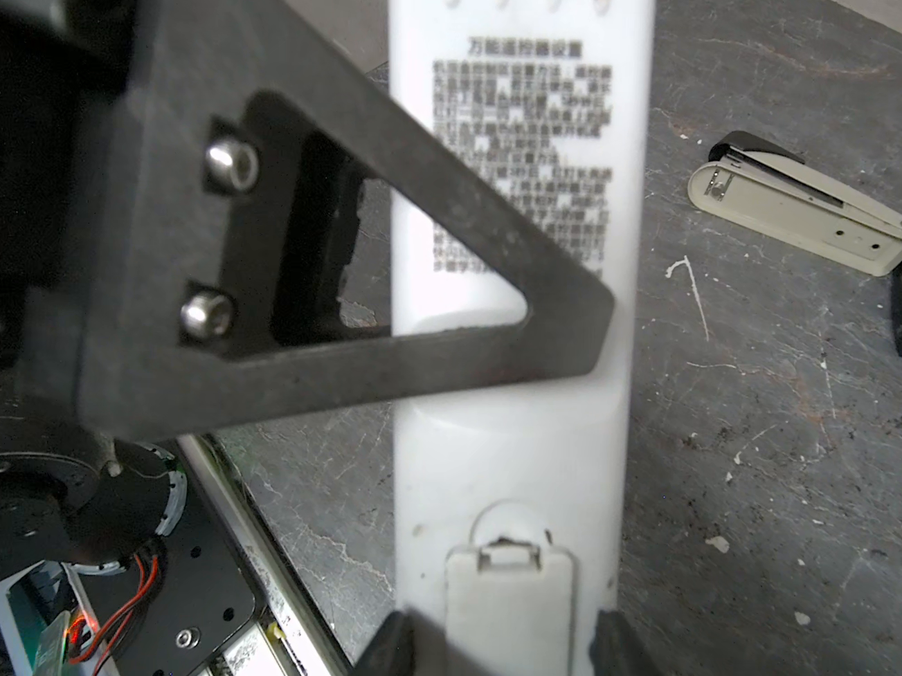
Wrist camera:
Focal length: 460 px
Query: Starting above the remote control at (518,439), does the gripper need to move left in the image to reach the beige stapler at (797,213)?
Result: No.
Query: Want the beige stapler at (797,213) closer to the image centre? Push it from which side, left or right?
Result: Right.
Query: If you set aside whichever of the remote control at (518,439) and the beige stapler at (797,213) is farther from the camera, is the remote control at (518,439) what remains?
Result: Yes.
